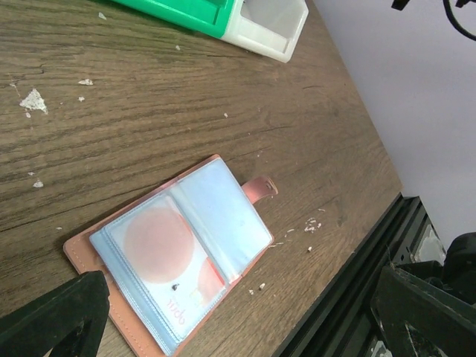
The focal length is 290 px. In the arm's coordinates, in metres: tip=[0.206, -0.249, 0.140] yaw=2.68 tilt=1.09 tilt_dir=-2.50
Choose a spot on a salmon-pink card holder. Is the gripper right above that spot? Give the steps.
Salmon-pink card holder: pixel (181, 245)
Where the gripper would land: (111, 308)
Offset right in the picture ≈ 0.041 m
Offset up in the picture ≈ 0.045 m
Picture right, in the arm's axes = (cos(yaw), sin(yaw)) = (cos(2.68), sin(2.68)) = (-0.895, 0.445)
Picture up, in the arm's axes = (-sin(yaw), cos(yaw)) = (-0.445, -0.895)
Move = offset right × picture right + offset up × picture up = 0.041 × (-0.895, 0.445) + 0.045 × (-0.445, -0.895) = (-0.057, -0.022) m
Goal = tip + move = (0.206, -0.249) + (-0.057, -0.022) = (0.149, -0.271) m
Length of the move = √((-0.057)² + (-0.022)²) = 0.061 m
Lined up (within 0.02 m)? 0.061 ≥ 0.02, so no
